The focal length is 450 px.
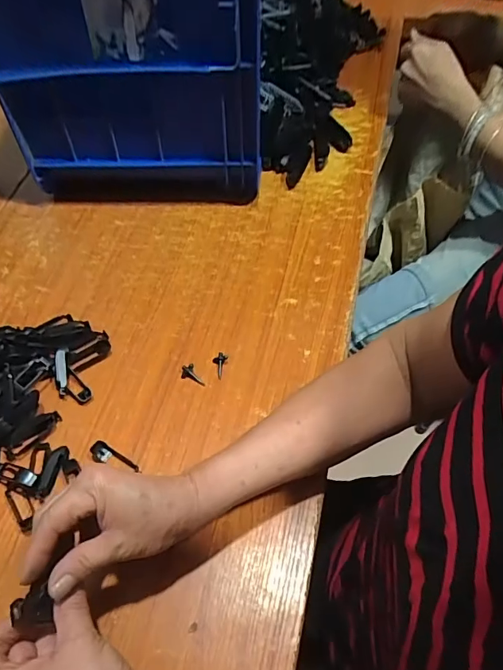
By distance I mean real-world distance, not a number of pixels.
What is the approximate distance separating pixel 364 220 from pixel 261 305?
0.19m

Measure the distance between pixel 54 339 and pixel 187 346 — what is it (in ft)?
0.48

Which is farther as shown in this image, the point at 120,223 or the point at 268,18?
the point at 268,18

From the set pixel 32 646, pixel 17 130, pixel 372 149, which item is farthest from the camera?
pixel 372 149

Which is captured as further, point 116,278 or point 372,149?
point 372,149

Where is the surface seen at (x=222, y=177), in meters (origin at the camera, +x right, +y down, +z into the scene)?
(-0.043, -0.184, 0.649)

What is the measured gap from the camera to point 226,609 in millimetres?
324

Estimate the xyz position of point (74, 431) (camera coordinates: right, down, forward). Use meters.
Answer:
(-0.184, 0.103, 0.437)

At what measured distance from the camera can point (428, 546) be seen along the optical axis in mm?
251

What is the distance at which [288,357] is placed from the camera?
49.7 centimetres

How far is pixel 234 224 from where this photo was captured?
63.7 centimetres

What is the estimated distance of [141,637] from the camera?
306mm

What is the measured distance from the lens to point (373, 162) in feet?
2.35

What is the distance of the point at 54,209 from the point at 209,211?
0.22m

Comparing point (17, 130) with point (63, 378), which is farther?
point (17, 130)

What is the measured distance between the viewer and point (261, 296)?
0.56 meters

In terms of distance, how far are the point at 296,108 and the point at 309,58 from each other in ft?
0.40

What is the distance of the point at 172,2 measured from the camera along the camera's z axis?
55.7 cm

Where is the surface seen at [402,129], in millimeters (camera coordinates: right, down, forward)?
(244, -315, 887)

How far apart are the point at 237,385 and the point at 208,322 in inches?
3.75

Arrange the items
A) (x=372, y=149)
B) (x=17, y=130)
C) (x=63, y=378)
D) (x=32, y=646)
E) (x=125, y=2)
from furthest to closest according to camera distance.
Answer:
(x=372, y=149), (x=17, y=130), (x=125, y=2), (x=63, y=378), (x=32, y=646)

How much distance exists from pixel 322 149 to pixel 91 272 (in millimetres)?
362

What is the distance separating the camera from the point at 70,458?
41.2cm
